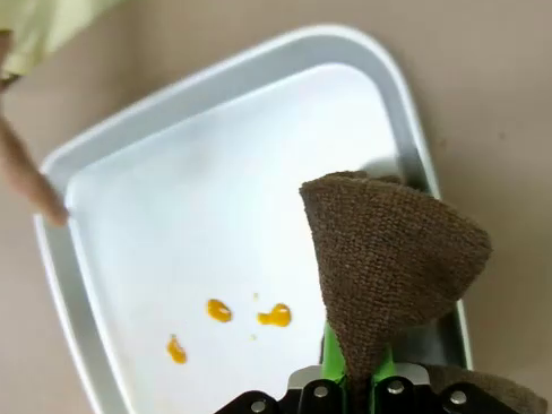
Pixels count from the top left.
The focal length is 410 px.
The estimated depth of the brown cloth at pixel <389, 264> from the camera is 4 inches.
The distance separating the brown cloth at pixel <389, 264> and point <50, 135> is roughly 13 inches.
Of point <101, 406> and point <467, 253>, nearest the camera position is point <467, 253>.
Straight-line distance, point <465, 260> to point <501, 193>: 4 inches.
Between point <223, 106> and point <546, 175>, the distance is 8 inches.
